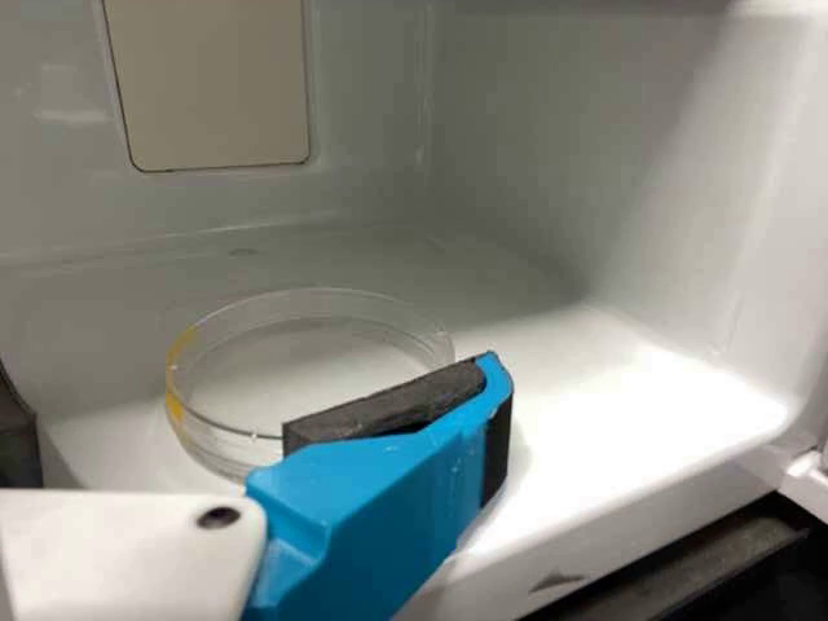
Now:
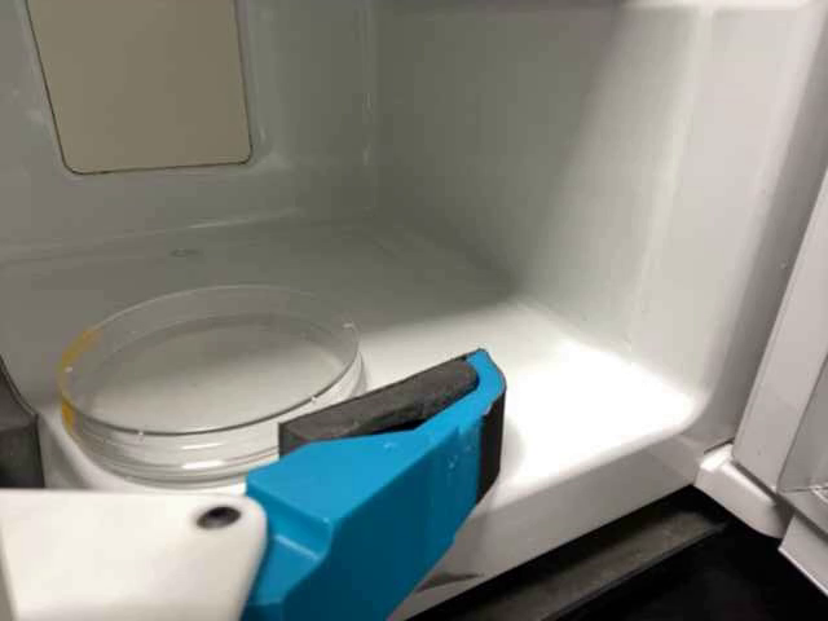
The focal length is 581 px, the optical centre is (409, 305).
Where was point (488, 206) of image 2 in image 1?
[556, 209]
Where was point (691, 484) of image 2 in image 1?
[775, 490]
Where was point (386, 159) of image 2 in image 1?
[441, 160]
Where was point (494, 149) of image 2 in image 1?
[567, 152]
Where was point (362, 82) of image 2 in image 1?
[419, 83]
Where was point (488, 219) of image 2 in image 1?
[556, 221]
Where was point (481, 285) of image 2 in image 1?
[547, 287]
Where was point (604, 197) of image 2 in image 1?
[694, 202]
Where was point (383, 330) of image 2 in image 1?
[457, 331]
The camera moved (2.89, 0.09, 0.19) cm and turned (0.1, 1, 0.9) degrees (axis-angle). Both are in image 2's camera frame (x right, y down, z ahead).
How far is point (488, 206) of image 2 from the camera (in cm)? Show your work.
In image 1: (556, 209)
Lens distortion: small
Corrected for the turn = (556, 209) rotated by (-0.1, -1, -0.9) degrees = (544, 208)
Disparity in x = 544 − 488 = 56 px
Pixels from centre = 544 − 409 = 135 px
Depth = (focal length × move right − pixels from centre × move ahead) / disparity = (581 × 2.89 − 135 × 0.19) / 56 = (1679.09 − 25.65) / 56 = 1653.44 / 56 = 29.5 cm
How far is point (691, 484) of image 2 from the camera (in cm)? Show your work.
In image 1: (775, 490)
Lens distortion: small
Corrected for the turn = (775, 490) rotated by (-0.1, -1, -0.9) degrees = (764, 483)
Disparity in x = 764 − 691 = 73 px
Pixels from centre = 764 − 409 = 355 px
Depth = (focal length × move right − pixels from centre × move ahead) / disparity = (581 × 2.89 − 355 × 0.19) / 73 = (1679.09 − 67.45) / 73 = 1611.64 / 73 = 22.1 cm
